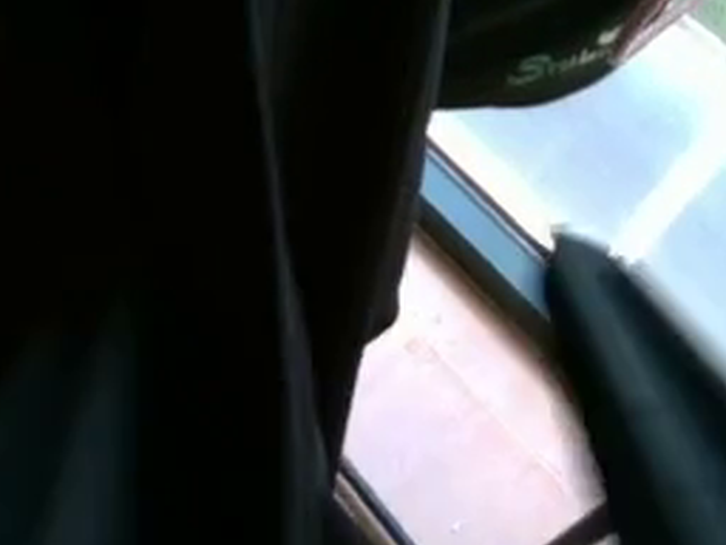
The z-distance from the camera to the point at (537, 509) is 123 cm.
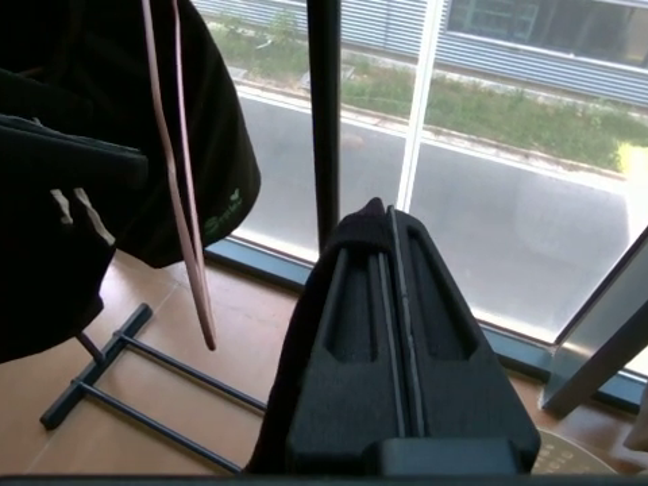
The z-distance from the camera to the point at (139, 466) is 111 cm.
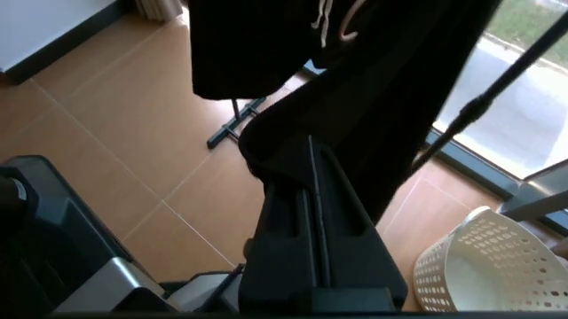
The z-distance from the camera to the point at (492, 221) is 102 cm.
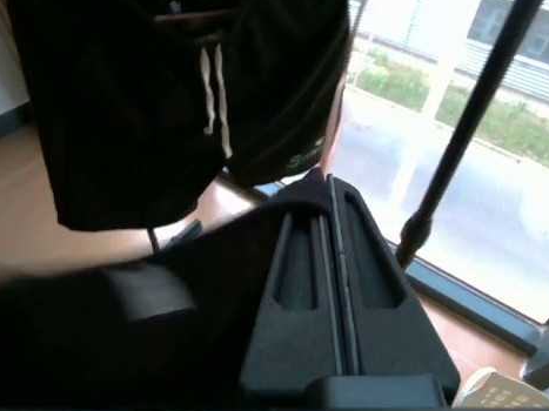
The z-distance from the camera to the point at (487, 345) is 123 cm.
